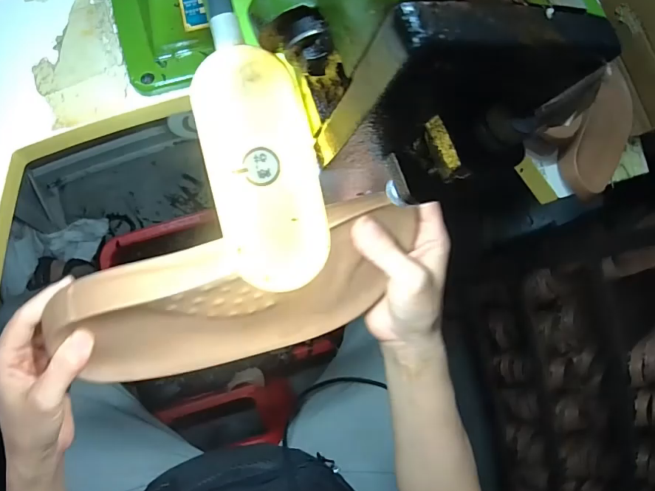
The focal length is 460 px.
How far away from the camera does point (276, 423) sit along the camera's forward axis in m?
0.675

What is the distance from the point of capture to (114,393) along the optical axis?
0.510 meters

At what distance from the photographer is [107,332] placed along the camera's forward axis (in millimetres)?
271

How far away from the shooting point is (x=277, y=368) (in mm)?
955

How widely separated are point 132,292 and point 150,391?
70.0 cm

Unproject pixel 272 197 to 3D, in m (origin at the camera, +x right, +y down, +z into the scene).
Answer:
(-0.017, -0.015, 0.142)

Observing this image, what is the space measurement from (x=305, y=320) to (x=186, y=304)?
0.091 metres

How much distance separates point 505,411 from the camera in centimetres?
109.1

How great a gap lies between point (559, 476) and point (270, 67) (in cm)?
114.4

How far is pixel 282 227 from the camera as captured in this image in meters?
0.144

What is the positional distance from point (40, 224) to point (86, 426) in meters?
0.594

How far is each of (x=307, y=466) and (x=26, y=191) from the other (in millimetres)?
812

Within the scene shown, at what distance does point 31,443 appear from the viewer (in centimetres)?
24.0

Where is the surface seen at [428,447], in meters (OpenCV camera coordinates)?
(0.094, 0.169, 0.360)

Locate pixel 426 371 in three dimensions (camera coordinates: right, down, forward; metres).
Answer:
(0.080, 0.096, 0.343)

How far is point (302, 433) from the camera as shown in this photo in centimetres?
56.8

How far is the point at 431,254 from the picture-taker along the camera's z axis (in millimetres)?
329
